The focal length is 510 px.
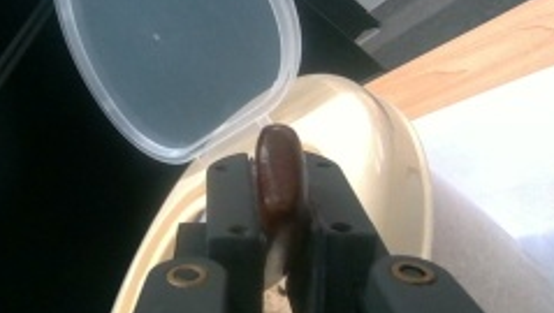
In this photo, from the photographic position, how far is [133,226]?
1272 millimetres

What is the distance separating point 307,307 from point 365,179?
0.272 feet

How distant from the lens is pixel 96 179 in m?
1.235

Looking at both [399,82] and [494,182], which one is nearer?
[494,182]

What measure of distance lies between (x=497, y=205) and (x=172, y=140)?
0.192 meters

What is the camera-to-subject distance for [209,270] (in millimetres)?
71

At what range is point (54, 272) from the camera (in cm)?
112.1

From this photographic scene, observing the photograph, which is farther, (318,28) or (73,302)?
(318,28)

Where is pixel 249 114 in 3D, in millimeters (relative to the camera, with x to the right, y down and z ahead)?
(-13, -19, 234)

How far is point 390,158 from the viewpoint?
0.165m

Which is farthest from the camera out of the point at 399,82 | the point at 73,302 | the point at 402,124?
the point at 73,302

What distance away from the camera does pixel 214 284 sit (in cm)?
6.8

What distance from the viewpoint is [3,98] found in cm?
113.9

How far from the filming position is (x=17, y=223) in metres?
1.094

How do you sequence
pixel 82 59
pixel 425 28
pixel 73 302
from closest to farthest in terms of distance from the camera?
1. pixel 82 59
2. pixel 73 302
3. pixel 425 28

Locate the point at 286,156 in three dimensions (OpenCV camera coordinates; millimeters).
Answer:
(1, 0, 92)

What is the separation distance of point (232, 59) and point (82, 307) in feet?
3.614

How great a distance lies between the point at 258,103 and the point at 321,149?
4.9 centimetres

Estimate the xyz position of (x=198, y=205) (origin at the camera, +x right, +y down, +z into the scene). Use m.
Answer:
(-0.044, 0.027, 0.273)

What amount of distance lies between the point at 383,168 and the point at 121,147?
122.2cm

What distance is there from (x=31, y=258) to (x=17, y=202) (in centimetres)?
13.2

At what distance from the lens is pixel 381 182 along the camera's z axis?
0.522 feet

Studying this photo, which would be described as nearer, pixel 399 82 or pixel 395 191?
pixel 395 191
